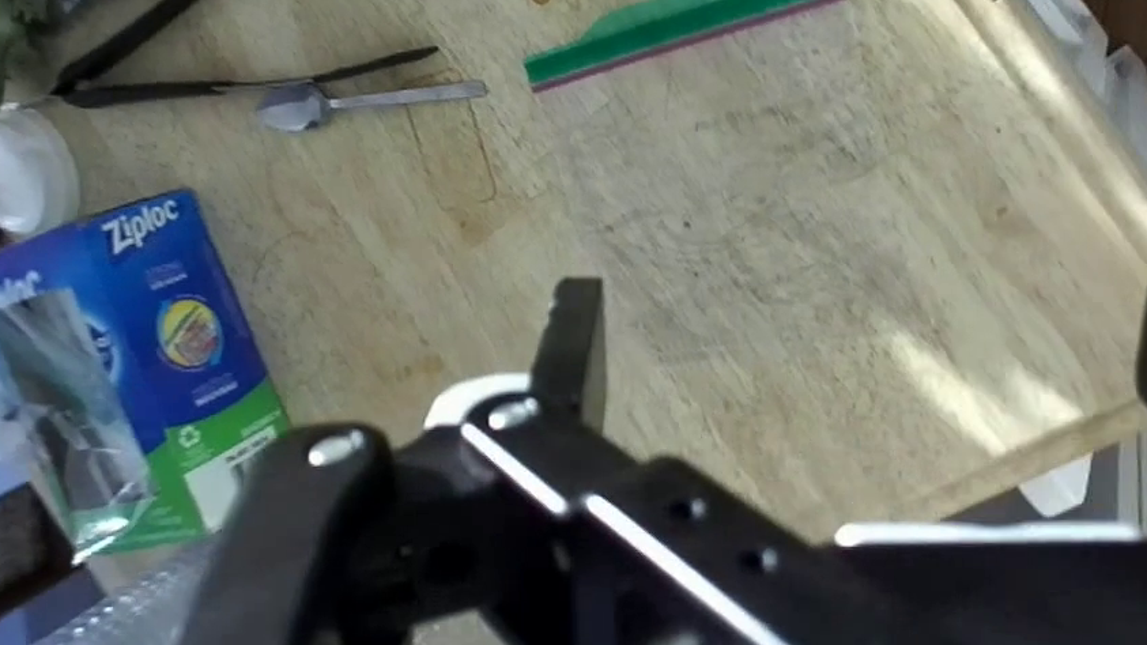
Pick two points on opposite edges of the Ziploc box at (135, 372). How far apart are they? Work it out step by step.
Real size ≈ 19.2 cm
Endpoints: (73, 223), (203, 534)
Apparent size = √((203 - 73)² + (534 - 223)²) = 337 px
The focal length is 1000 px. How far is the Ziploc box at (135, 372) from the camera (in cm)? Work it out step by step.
Distance = focal length × real size / apparent size = 1000 × 19.2 / 337 = 57.0 cm
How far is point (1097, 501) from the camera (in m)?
0.64
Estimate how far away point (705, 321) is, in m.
0.50
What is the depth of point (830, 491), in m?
0.50
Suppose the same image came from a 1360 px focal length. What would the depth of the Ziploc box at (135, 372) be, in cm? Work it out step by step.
Distance = focal length × real size / apparent size = 1360 × 19.2 / 337 = 77.5 cm
